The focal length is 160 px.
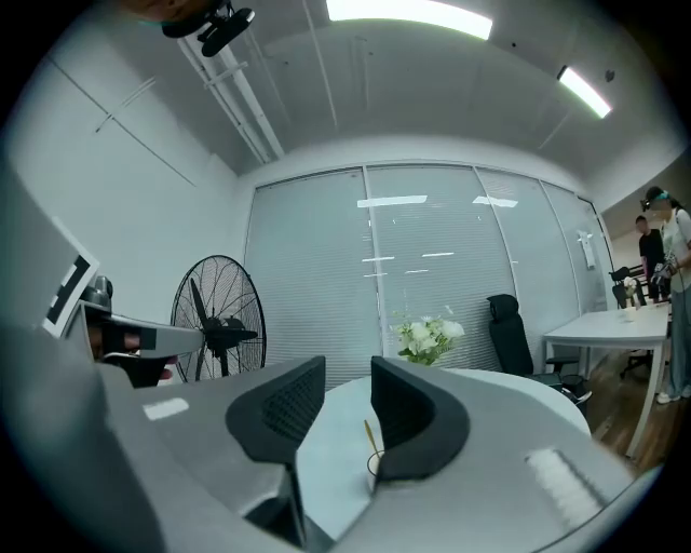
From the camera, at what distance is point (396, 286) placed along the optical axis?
104.5 centimetres

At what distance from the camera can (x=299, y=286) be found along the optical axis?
1137 mm

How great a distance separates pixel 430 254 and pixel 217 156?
2.164 metres

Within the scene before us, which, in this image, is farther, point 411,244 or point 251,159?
point 251,159

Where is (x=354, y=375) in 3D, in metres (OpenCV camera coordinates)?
(0.059, 0.634, 0.964)

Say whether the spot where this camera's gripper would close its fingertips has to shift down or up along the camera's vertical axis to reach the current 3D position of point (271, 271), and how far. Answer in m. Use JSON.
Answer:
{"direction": "up", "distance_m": 0.097}

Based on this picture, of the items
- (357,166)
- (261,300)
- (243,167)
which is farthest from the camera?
(243,167)

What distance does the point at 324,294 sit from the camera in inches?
43.38

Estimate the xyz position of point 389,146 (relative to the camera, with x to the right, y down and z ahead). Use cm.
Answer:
(42.7, -128.1, 131.6)

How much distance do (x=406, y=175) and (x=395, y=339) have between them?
131.1 centimetres

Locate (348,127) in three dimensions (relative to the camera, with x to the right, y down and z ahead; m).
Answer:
(0.030, -1.654, 1.434)

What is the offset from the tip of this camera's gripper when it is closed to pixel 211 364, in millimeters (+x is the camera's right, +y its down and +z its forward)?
(-692, 401, 540)

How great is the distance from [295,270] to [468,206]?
1475 millimetres

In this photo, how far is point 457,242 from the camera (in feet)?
3.445

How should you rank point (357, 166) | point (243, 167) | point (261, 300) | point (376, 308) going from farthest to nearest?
point (243, 167) > point (357, 166) > point (261, 300) > point (376, 308)

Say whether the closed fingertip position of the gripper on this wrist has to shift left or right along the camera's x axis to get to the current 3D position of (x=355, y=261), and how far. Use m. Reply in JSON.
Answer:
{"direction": "right", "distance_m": 0.078}

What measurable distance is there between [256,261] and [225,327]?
68.5 centimetres

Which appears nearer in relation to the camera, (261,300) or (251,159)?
(261,300)

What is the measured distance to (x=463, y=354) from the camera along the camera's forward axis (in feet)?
2.909

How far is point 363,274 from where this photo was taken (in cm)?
109.5

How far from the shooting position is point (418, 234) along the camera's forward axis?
109.9cm

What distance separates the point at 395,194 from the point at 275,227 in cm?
101.3

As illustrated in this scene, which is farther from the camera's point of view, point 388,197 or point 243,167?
point 243,167

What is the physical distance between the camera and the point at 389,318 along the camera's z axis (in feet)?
3.310

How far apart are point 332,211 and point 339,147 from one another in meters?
0.792

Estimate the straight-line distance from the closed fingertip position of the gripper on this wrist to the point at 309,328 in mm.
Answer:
1032

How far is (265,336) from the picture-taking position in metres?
0.551
